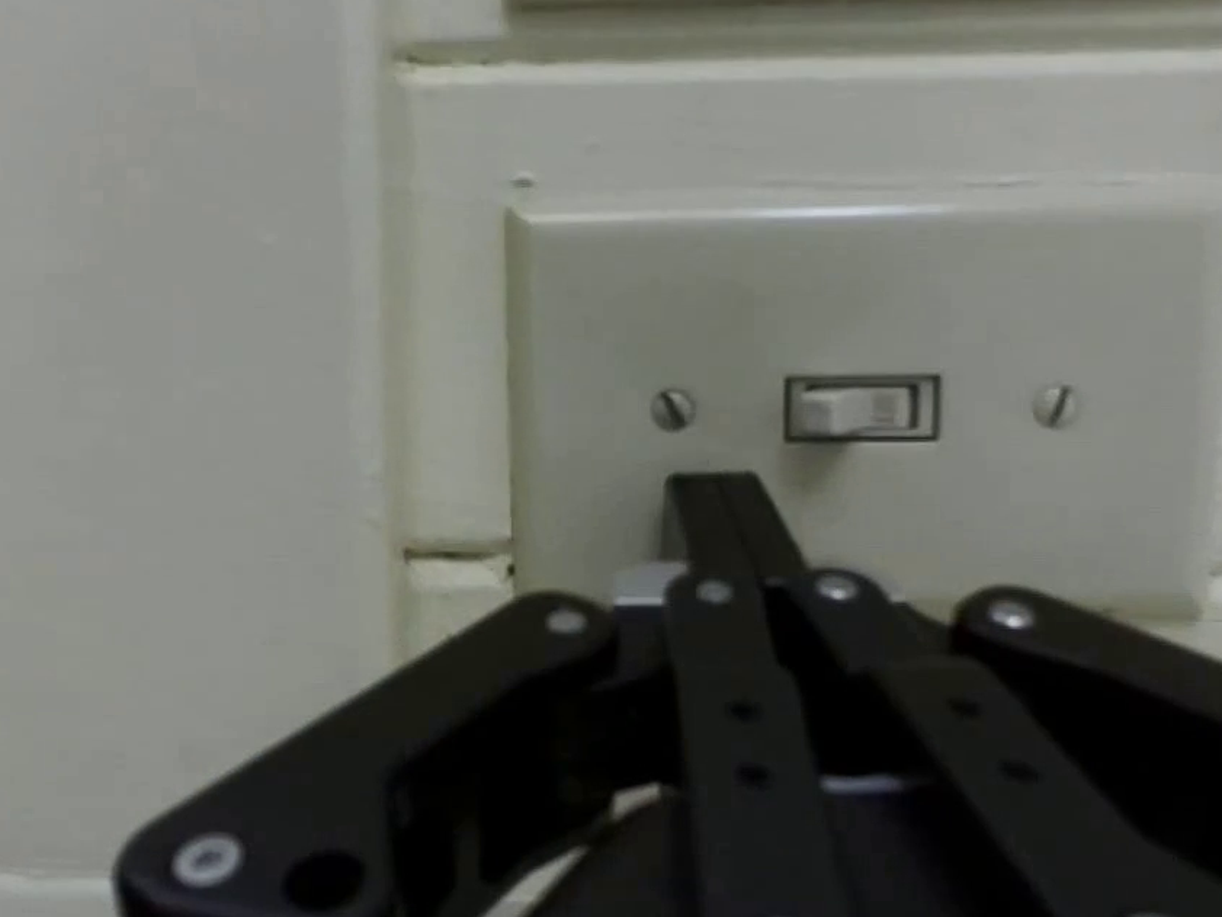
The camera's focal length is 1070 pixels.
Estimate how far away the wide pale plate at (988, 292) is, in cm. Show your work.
Actual span ≈ 11.0 cm
Opposite edges: (512, 399), (1216, 399)
Span in the image = 1216 - 512 = 704 px
Distance from the camera = focal length * actual span / span in the image = 1070 * 11.0 / 704 = 16.7 cm
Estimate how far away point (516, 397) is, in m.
0.17
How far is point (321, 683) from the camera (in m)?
0.17
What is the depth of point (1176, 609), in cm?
17.1
